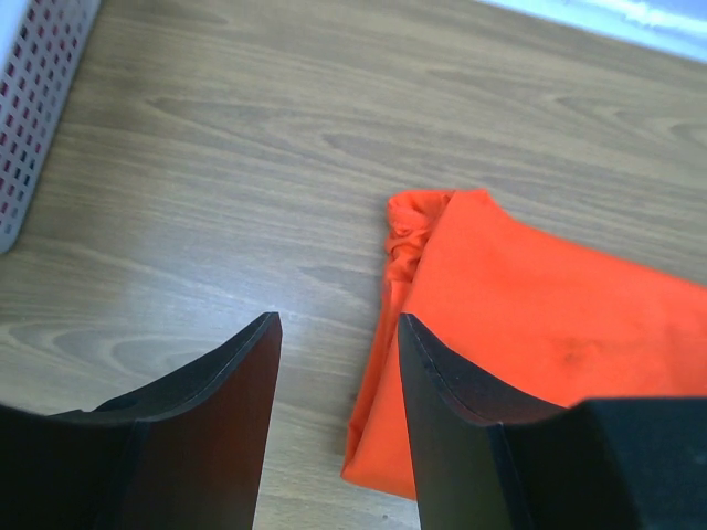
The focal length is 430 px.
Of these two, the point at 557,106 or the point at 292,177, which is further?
the point at 557,106

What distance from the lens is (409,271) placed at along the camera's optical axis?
0.858ft

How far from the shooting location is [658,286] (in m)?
0.26

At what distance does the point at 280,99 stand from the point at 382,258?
0.437 ft

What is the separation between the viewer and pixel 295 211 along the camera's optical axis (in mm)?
292

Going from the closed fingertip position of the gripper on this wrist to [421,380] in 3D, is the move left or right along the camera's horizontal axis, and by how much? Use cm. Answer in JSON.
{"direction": "right", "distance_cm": 2.1}

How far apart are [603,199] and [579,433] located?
12.81 inches

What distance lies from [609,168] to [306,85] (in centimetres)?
22.9

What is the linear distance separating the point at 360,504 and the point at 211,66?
0.31m

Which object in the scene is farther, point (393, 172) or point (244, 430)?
point (393, 172)

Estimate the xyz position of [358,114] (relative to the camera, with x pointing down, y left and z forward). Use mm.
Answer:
(-110, -1, 306)

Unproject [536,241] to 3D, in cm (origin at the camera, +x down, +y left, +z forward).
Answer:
(-1.7, -10.8, 25.9)

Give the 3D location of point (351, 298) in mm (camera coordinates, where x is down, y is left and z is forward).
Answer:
(19, 3, 286)

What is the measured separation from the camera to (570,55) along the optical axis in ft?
1.07

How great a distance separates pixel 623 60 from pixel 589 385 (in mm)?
251

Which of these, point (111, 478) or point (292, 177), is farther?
point (292, 177)

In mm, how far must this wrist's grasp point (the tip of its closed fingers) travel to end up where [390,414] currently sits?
113

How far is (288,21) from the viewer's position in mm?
312

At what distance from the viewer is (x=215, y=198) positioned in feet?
0.95

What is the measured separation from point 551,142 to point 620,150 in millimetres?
53

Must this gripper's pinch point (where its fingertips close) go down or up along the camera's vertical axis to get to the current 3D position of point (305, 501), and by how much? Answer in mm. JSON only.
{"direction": "down", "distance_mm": 124}

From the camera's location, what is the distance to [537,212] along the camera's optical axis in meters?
0.31

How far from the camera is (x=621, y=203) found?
1.024ft

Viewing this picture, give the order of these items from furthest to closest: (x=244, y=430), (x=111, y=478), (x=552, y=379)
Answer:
(x=552, y=379), (x=244, y=430), (x=111, y=478)

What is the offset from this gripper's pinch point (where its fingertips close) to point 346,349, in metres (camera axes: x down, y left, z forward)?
(0.033, 0.000, 0.132)

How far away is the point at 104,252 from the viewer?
0.28 meters

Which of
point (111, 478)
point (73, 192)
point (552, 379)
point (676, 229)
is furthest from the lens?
point (676, 229)
